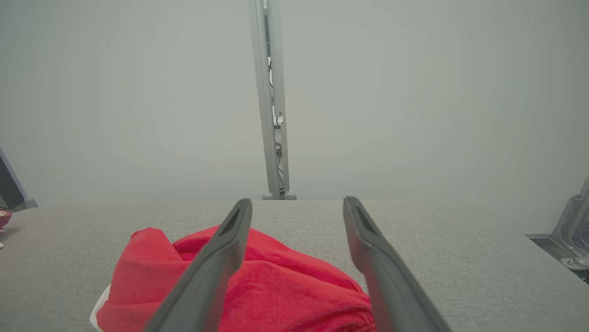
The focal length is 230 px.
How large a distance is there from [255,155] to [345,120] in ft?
0.94

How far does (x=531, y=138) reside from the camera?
23.04 inches

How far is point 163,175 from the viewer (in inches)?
28.91

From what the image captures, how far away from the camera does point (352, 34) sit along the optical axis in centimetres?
55.4

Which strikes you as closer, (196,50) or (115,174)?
(196,50)

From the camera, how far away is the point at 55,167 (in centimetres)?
74.0

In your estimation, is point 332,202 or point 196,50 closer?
point 332,202

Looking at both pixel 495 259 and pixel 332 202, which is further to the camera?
pixel 332 202

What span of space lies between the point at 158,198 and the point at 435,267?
80.3 centimetres

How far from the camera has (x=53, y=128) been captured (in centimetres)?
68.5

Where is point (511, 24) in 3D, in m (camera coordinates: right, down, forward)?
(0.512, -0.331, 0.500)

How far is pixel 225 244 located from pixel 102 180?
3.009 feet

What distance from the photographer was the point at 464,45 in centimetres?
53.1

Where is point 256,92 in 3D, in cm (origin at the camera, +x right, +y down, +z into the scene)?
(-10.2, -20.1, 62.6)

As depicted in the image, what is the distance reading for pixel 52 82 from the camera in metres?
0.63

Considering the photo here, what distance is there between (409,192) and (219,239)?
2.369 feet

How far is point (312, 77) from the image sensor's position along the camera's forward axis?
1.979 ft

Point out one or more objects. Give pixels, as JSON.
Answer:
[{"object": "garment", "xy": [285, 285]}]
